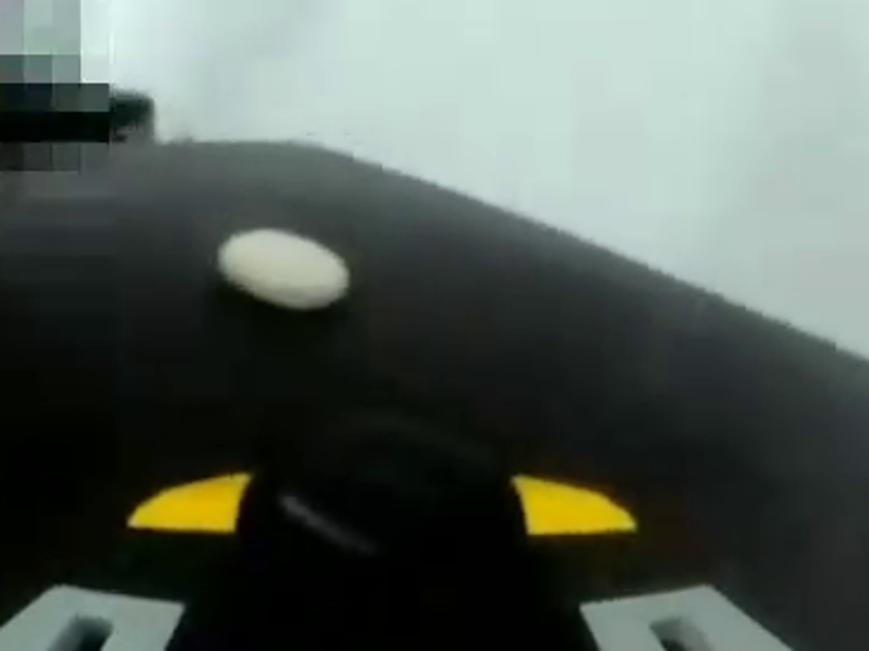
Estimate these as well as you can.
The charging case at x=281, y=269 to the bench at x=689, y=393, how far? 20.5 cm
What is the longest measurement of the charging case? 6.4 cm
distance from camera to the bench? 20.6 cm
